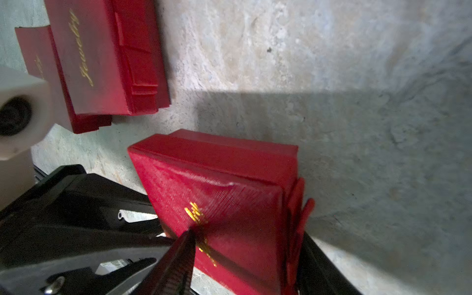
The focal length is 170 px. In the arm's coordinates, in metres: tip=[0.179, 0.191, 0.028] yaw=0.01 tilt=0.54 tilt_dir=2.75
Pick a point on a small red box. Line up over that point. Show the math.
Small red box: at (105, 33)
Going straight down, the gripper lands at: (241, 240)
Error right in the picture ≈ -0.088 m
Error up in the picture ≈ 0.109 m
Picture right, in the arm's axes = (cos(yaw), sin(yaw)) = (cos(0.01), sin(0.01)) = (1.000, 0.010)
Picture up, in the arm's axes = (-sin(yaw), cos(yaw)) = (-0.010, 1.000)
Move = error right * picture right + error up * picture up = -0.088 * (1.000, 0.010) + 0.109 * (-0.010, 1.000) = (-0.089, 0.108) m
Target = tip + move = (0.179, 0.191) + (-0.089, 0.108) = (0.090, 0.299) m
Distance to move = sqrt((-0.089)^2 + 0.108^2) = 0.140 m
Lined up before moving (within 0.02 m)? 0.140 >= 0.02, so no
